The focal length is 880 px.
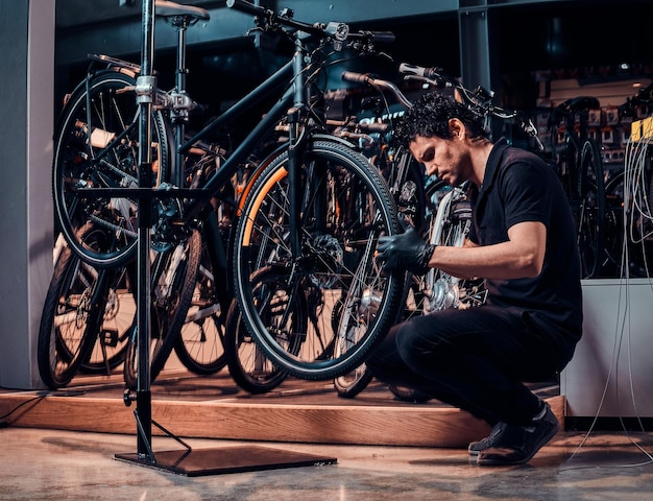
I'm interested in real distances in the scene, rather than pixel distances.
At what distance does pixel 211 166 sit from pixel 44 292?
3.33 ft

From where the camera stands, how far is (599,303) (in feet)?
11.4

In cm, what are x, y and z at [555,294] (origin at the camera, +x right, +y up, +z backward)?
(73, -14, -278)

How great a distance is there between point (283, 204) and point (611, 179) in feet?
10.8

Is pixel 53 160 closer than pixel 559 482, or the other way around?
pixel 559 482

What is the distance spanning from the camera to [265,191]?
3020 mm

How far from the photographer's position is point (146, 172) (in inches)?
119

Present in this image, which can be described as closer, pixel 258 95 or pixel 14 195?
pixel 258 95

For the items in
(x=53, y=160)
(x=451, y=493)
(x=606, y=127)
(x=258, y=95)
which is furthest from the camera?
(x=606, y=127)

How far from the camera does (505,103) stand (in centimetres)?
669

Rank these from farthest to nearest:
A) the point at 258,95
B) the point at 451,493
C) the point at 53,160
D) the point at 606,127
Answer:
the point at 606,127, the point at 53,160, the point at 258,95, the point at 451,493

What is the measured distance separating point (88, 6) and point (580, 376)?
3.44 metres

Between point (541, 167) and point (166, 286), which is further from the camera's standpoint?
point (166, 286)

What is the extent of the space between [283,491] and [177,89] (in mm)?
1656

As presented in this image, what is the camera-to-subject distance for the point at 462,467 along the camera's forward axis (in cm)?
286

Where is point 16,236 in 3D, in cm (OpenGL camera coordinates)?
(-150, 7, -425)

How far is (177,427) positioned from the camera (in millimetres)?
3613

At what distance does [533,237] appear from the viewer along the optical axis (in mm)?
2568

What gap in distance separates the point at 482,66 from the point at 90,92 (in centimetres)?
173

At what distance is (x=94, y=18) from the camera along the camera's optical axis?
16.5ft

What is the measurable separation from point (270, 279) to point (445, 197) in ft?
3.64

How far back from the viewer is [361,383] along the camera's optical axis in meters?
3.71

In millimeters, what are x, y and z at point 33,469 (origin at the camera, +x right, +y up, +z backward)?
(-985, -735, -2953)
